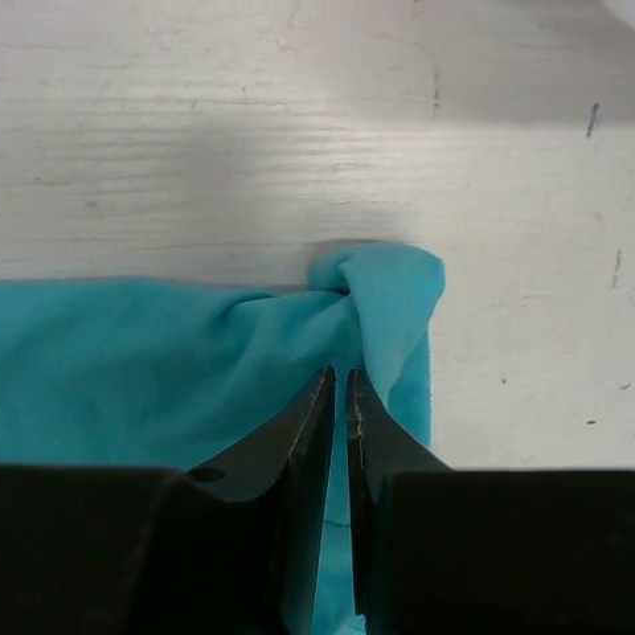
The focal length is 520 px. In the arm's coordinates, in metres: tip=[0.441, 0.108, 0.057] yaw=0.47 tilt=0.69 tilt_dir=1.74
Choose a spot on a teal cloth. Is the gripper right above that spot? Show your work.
Teal cloth: at (89, 371)
Spot straight below the gripper: (336, 377)
Error right in the image ~ -0.073 m
Error up in the image ~ 0.000 m
Image right, in the arm's axes = (cos(yaw), sin(yaw)) = (cos(0.47), sin(0.47)) = (0.892, 0.453)
Image up, in the arm's axes = (-sin(yaw), cos(yaw)) = (-0.453, 0.892)
Move = error right * image right + error up * image up = -0.073 * (0.892, 0.453) + 0.000 * (-0.453, 0.892) = (-0.065, -0.033) m
Goal = tip + move = (0.441, 0.108) + (-0.065, -0.033) = (0.376, 0.075) m
Distance to move = sqrt((-0.065)**2 + (-0.033)**2) = 0.073 m
Lined up (within 0.02 m)? 0.073 >= 0.02, so no
